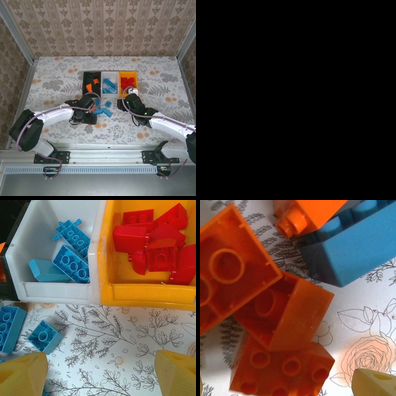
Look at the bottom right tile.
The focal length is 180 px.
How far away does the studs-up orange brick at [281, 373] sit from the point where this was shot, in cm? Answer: ~8.9 centimeters
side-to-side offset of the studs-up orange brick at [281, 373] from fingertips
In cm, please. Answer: Right 0.2 centimeters
